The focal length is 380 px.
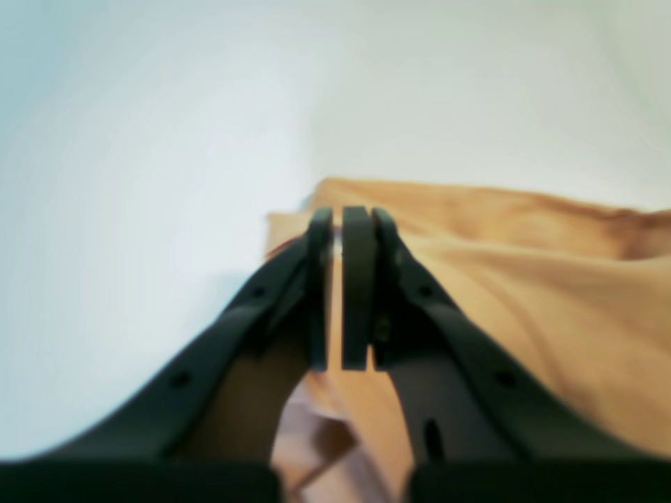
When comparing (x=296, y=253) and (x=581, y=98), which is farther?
(x=581, y=98)

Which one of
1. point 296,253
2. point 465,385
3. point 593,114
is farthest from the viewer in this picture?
point 593,114

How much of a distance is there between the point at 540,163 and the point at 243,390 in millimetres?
211

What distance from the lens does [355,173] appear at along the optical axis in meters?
0.225

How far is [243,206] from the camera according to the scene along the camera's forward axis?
22.9cm

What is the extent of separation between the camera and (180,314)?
21.6 centimetres

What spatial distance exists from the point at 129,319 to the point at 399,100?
20.5cm

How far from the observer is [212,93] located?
0.828 ft

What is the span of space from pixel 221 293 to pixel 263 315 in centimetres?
14.6

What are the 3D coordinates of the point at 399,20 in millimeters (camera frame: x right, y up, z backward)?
(42, 152, -249)

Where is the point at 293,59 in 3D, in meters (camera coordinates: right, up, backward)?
(-0.027, 0.126, -0.251)

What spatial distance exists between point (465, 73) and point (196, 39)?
0.183m

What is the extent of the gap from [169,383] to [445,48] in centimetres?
25.1

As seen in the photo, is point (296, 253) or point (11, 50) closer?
point (296, 253)

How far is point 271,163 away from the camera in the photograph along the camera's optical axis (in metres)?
0.234

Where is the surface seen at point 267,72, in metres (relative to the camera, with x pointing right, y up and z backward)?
(-0.044, 0.117, -0.251)

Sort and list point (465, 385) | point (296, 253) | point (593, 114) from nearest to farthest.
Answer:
point (465, 385) < point (296, 253) < point (593, 114)

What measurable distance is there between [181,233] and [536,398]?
0.213 meters

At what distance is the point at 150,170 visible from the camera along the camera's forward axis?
243mm

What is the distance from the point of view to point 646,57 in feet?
0.725

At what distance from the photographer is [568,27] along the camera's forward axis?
23.2cm

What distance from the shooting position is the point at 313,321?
0.316ft
